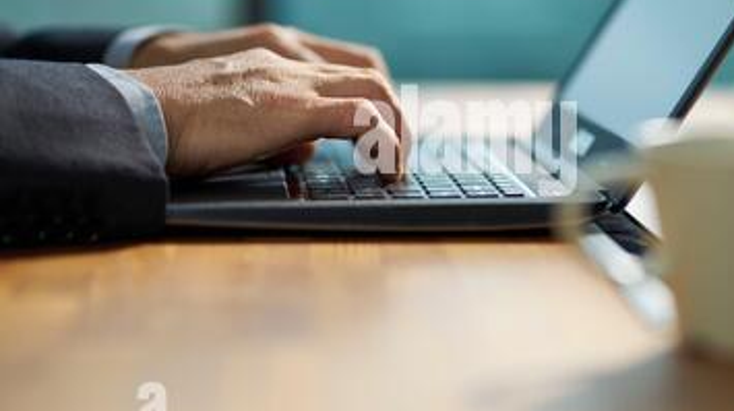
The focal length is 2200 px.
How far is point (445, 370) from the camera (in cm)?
85.8
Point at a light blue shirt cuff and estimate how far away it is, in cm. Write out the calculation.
Location: (139, 108)
Edges: (102, 65), (166, 162)
Apparent size = √((166 − 102)² + (162 − 65)²) = 116 px
True size ≈ 5.6 cm
Depth = focal length × true size / apparent size = 2200 × 5.6 / 116 = 106.2 cm
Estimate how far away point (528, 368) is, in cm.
86.5
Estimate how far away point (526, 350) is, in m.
0.89
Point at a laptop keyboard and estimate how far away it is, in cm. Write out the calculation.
Location: (410, 188)
Edges: (288, 178), (528, 193)
Apparent size = √((528 − 288)² + (193 − 178)²) = 240 px
True size ≈ 12.2 cm
Depth = focal length × true size / apparent size = 2200 × 12.2 / 240 = 111.8 cm
